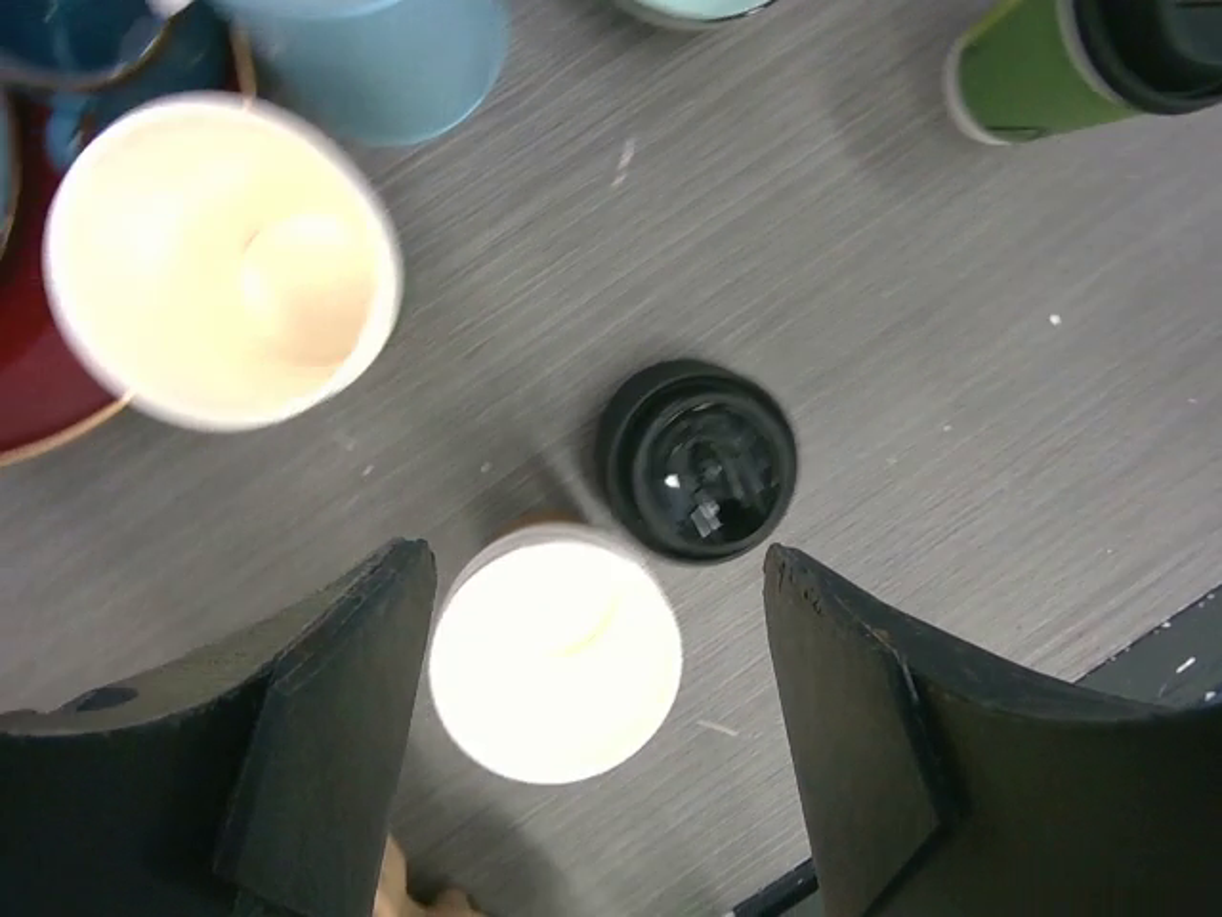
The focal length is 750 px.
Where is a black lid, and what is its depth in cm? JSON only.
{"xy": [697, 449], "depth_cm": 32.5}
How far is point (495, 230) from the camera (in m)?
0.35
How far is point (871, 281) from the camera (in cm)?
37.7
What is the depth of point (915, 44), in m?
0.36
